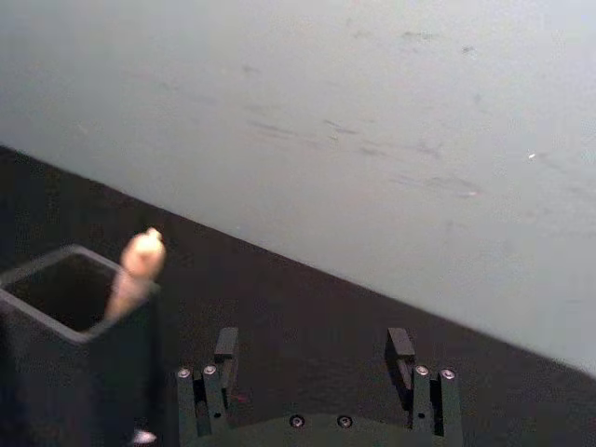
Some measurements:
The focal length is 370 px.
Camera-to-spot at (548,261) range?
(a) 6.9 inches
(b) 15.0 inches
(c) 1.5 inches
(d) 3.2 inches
(b) 15.0 inches

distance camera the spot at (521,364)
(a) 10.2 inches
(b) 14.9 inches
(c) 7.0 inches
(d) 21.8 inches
(b) 14.9 inches

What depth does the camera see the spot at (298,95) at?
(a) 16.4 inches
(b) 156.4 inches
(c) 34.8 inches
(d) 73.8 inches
(a) 16.4 inches

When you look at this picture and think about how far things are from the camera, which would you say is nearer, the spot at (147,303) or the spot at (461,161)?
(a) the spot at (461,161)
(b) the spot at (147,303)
(b) the spot at (147,303)

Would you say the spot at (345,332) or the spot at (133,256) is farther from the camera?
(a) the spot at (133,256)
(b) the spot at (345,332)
(b) the spot at (345,332)

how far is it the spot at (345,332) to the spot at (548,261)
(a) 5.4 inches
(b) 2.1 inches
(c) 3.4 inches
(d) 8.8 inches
(d) 8.8 inches

